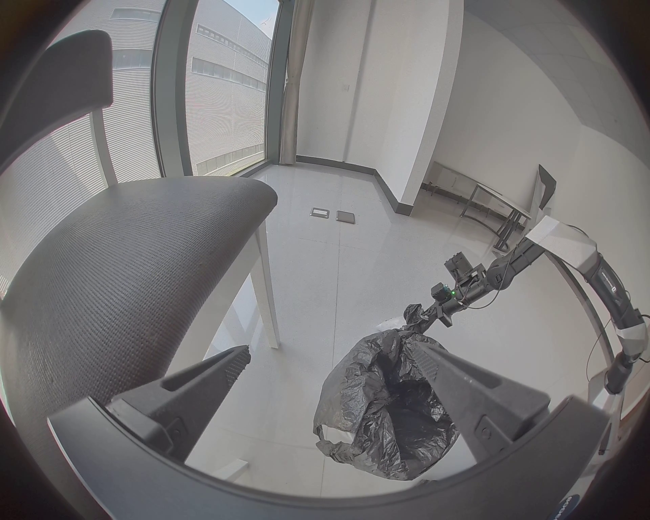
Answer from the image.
Input: If I'm looking through this camera, how far away is the spot at (293, 113)? (Unit: mm)
Output: approx. 1594 millimetres
Input: If I'm looking through this camera, how far away is the spot at (308, 404)? (Unit: mm)
Output: approx. 377 millimetres
Input: If I'm looking through this camera, how far away is the spot at (307, 352)? (Unit: mm)
Output: approx. 490 millimetres
Input: If I'm looking through this camera, how far away is the spot at (234, 406)? (Unit: mm)
Output: approx. 336 millimetres
Input: If I'm looking through this camera, how far away is the spot at (415, 174)? (Unit: mm)
Output: approx. 1174 millimetres
Input: If I'm looking through this camera, how far away is the spot at (269, 121)? (Unit: mm)
Output: approx. 1637 millimetres
